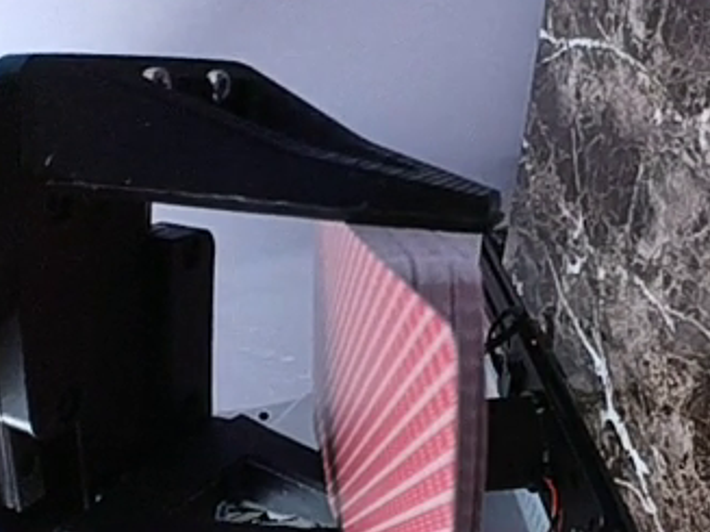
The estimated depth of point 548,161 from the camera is nineteen inches.
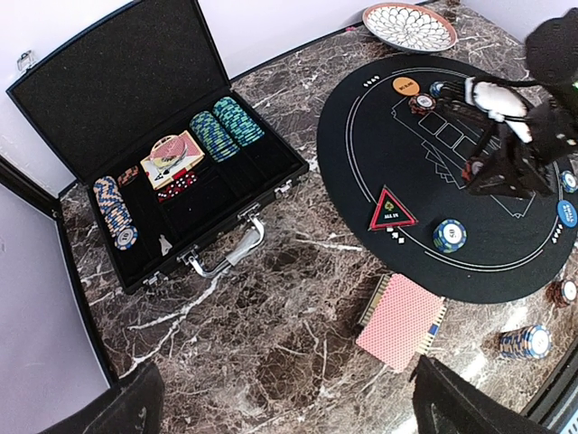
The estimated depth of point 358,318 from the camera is fourteen inches.
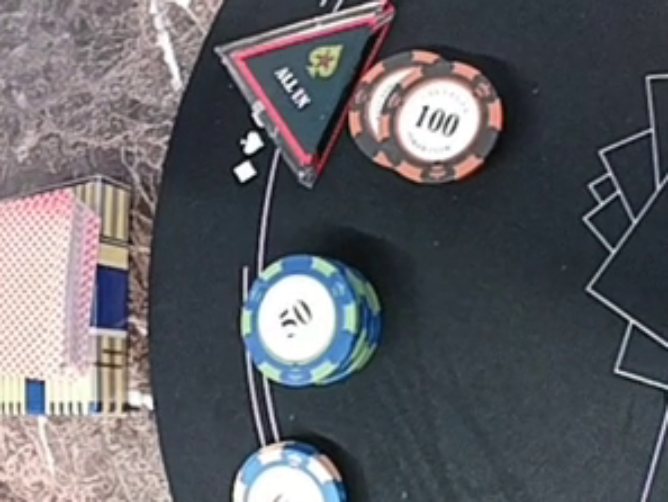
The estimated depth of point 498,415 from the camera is nine inches.
